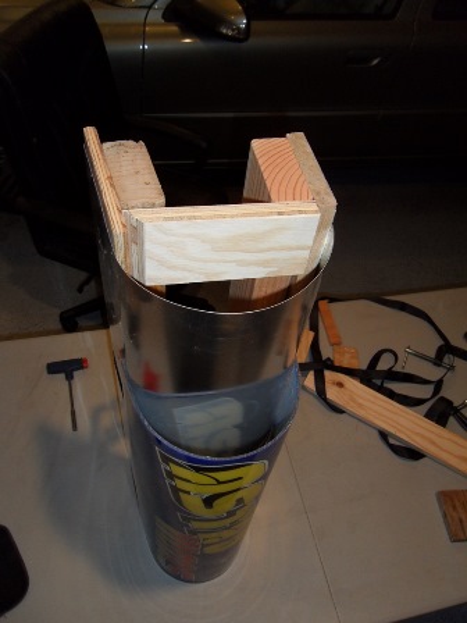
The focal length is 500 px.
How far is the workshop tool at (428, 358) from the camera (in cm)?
126.8
